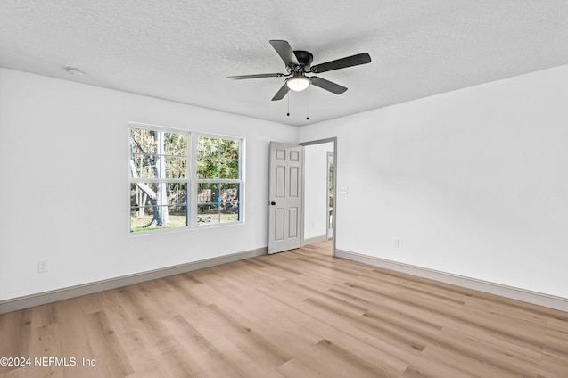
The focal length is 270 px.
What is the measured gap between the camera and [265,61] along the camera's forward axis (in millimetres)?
2754

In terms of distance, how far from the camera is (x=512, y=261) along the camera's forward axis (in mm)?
3187

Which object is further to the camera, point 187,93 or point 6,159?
point 187,93

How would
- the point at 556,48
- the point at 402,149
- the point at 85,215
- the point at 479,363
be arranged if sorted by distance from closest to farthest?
the point at 479,363
the point at 556,48
the point at 85,215
the point at 402,149

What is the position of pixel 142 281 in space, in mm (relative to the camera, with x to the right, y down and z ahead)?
(-1965, 1278, 3745)

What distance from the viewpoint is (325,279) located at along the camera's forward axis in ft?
12.6

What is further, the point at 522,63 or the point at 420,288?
the point at 420,288

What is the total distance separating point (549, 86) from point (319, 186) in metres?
4.10

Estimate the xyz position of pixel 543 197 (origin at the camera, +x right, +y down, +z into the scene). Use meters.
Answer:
(2.89, 0.09, 2.99)

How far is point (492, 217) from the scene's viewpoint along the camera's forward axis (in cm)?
333

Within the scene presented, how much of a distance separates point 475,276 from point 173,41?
14.3 feet

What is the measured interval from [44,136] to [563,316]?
590cm

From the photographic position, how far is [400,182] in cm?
419

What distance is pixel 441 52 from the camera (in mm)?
2588

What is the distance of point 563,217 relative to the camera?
2.89 meters

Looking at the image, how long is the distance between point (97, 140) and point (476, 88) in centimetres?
486

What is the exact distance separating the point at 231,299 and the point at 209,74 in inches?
103

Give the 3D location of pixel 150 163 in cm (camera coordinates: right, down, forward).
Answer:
(-195, -37, 394)

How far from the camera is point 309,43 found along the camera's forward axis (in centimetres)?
240

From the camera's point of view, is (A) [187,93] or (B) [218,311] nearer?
(B) [218,311]

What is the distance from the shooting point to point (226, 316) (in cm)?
275

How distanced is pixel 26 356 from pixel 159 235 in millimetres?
1924

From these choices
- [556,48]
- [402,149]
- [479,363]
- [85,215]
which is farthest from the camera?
[402,149]
